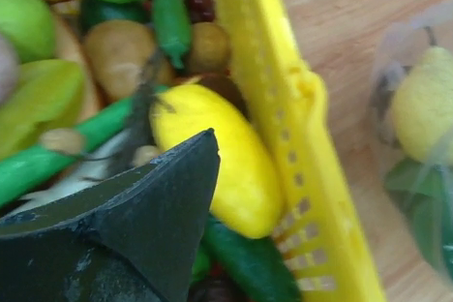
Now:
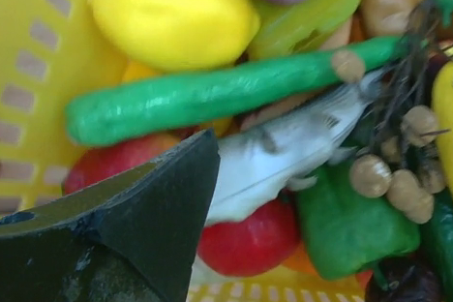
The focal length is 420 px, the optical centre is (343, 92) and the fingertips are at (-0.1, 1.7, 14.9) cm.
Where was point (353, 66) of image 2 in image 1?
[66, 140]
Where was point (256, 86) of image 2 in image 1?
out of view
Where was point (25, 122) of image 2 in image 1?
out of view
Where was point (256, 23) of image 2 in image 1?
out of view
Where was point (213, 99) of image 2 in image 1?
out of view
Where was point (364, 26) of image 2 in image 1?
[106, 96]
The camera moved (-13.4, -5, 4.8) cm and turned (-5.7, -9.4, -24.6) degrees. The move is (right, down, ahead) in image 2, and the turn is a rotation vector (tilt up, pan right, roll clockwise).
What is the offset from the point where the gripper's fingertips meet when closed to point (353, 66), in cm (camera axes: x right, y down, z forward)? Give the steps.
Match in image 1: (66, 140)
Lens distortion: small
Without the rotation = (66, 140) rotated by (5.7, 9.4, 24.6) degrees = (166, 1)
Parallax in x = 166 - 353 = -187 px
Pixels from centre = 166 - 343 = -177 px
Depth = (focal length × move right - pixels from centre × move ahead) / parallax = (420 × (-13.4) - (-177) × 4.8) / (-187) = (-5628 - (-849.6)) / (-187) = -4778.4 / (-187) = 25.6 cm
Right of the camera = (x - centre x) × depth / focal length = (353 - 343) × 25.6 / 420 = 0.6 cm
Down from the camera = (y - centre y) × depth / focal length = (66 - 92) × 25.6 / 420 = -1.6 cm
Offset = (right, down, depth) - fingertips = (0.6, -1.6, 25.6) - (-0.1, 1.7, 14.9) = (0.7, -3.3, 10.7) cm
Would the fingertips close on that exact spot? no
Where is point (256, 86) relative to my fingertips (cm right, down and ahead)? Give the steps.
Match in image 1: out of view, so can't triangulate
Depth by eye ≈ 24.4 cm
Right of the camera = (x - centre x) × depth / focal length = (256 - 343) × 24.4 / 420 = -5.1 cm
Down from the camera = (y - centre y) × depth / focal length = (86 - 92) × 24.4 / 420 = -0.3 cm
Offset = (right, down, depth) - fingertips = (-5.1, -0.3, 24.4) - (-0.1, 1.7, 14.9) = (-5.0, -2.0, 9.5) cm
Would the fingertips close on that exact spot? no
